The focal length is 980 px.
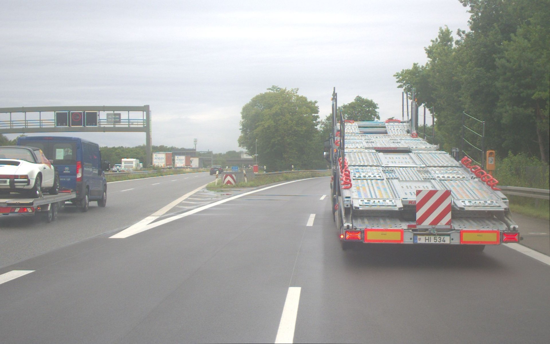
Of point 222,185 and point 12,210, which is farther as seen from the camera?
point 222,185

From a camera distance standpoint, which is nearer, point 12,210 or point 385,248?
point 385,248

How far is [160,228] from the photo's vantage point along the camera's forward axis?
23062mm

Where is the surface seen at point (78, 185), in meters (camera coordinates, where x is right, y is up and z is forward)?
(-5.47, -0.47, 27.64)

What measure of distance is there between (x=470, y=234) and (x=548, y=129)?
37943 mm

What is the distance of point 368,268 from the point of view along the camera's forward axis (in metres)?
13.4

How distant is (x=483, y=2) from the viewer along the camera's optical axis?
5744cm

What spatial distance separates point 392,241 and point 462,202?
3.51ft

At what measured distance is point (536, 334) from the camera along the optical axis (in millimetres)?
9061

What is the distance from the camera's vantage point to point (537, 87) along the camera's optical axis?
4833 cm

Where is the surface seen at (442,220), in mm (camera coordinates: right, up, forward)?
(2272, -699, 13182)

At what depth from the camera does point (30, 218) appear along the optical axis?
74.6 feet

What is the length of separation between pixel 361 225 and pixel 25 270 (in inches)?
190

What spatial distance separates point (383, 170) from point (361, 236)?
4832 mm

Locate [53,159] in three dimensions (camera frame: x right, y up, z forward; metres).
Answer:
(-6.20, 0.25, 27.65)

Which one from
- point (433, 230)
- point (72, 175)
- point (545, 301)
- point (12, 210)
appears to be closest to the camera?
point (545, 301)

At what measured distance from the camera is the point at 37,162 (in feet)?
77.9

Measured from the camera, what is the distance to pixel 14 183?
21648 mm

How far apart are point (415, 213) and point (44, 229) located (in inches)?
374

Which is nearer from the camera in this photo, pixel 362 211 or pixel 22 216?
pixel 362 211

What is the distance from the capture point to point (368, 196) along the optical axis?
14912 millimetres

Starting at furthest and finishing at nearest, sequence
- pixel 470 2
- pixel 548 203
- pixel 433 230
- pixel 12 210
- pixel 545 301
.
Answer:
1. pixel 470 2
2. pixel 548 203
3. pixel 12 210
4. pixel 433 230
5. pixel 545 301

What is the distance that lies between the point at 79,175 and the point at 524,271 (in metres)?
16.3
